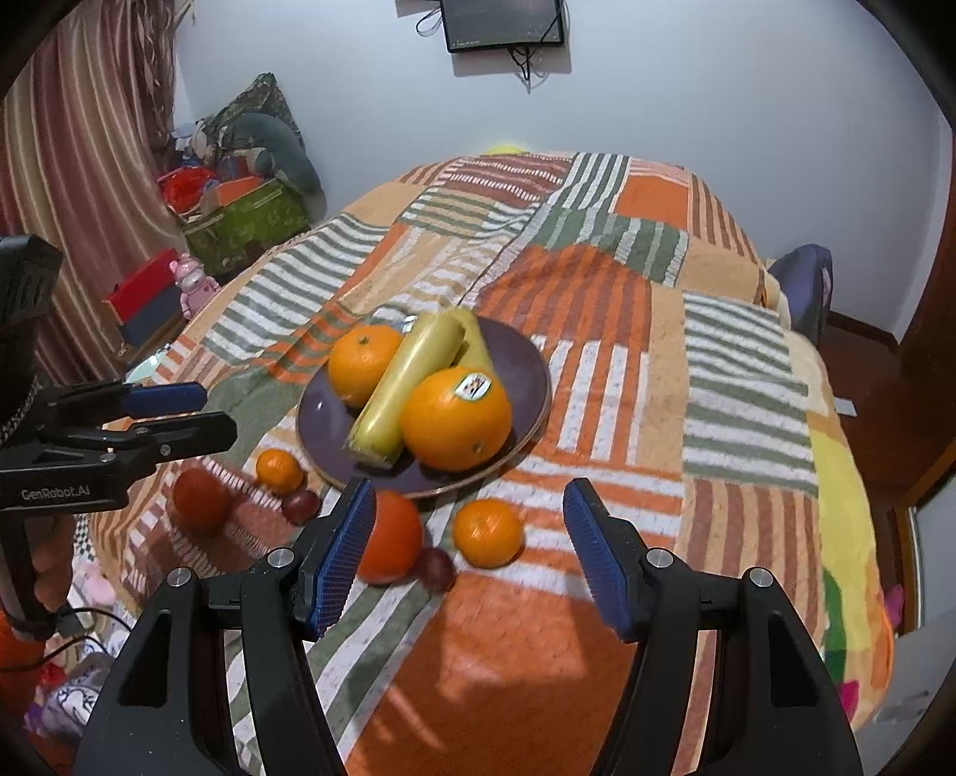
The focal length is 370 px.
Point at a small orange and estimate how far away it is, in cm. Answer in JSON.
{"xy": [359, 357], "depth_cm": 25.1}
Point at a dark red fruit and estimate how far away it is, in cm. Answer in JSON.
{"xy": [300, 505], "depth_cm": 20.9}
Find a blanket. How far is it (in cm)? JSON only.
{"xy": [695, 410], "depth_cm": 23.5}
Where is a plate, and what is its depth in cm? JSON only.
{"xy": [323, 421], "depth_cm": 26.7}
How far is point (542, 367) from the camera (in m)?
0.268
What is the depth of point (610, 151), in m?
1.020
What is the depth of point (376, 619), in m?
0.157
